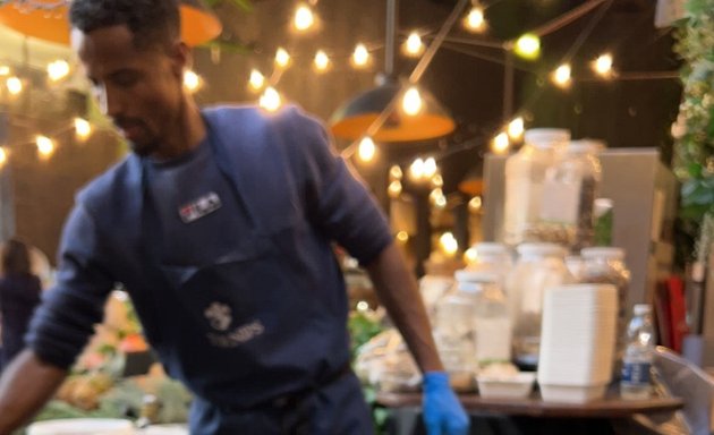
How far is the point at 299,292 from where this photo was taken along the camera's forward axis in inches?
42.7

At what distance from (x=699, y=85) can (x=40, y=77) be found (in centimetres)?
369

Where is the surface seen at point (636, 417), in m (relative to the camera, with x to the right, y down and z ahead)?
(0.57, 0.41, 1.56)

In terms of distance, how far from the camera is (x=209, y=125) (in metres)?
1.12

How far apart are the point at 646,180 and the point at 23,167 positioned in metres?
3.51

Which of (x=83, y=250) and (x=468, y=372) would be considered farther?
(x=468, y=372)

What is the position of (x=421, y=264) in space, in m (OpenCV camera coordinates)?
(0.54, 0.40, 6.45)

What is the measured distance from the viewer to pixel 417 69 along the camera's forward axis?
3.72m

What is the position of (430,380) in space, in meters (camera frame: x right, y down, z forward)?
(0.12, 0.26, 1.20)

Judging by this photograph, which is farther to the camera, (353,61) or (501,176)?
(353,61)

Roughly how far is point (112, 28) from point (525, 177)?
1.12 metres

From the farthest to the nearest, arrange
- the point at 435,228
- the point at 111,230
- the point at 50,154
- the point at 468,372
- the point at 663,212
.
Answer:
1. the point at 435,228
2. the point at 50,154
3. the point at 663,212
4. the point at 468,372
5. the point at 111,230

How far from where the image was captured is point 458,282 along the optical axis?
1621 millimetres

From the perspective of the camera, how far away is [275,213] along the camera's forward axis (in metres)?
1.07

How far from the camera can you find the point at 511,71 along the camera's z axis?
5.59 metres

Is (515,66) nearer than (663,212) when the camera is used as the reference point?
No

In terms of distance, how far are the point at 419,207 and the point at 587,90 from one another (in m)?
2.01

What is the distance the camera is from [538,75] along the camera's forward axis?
5340 mm

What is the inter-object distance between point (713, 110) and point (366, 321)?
1127 millimetres

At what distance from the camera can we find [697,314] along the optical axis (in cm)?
297

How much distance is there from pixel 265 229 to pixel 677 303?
2064 millimetres

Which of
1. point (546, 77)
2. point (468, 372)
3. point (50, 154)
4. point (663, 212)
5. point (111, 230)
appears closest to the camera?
point (111, 230)

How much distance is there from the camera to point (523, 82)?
5.62 m
